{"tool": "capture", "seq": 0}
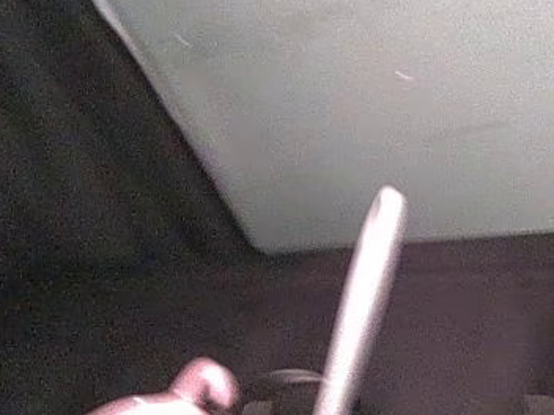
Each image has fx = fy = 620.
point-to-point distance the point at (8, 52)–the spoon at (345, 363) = 853 mm.
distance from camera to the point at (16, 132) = 953 mm.
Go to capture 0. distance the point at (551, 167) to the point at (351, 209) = 318 mm.
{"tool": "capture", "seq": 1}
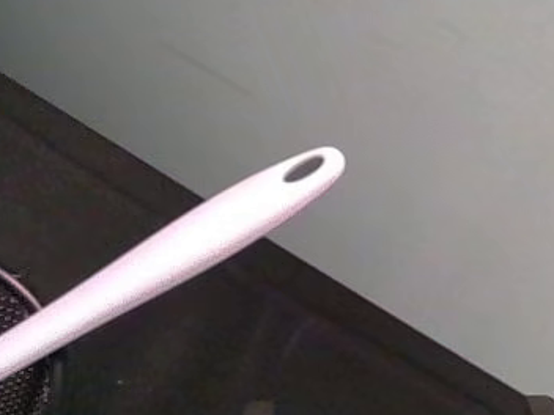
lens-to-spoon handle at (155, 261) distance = 154 mm.
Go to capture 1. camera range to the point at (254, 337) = 342 mm.
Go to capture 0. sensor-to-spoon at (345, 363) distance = 232 mm.
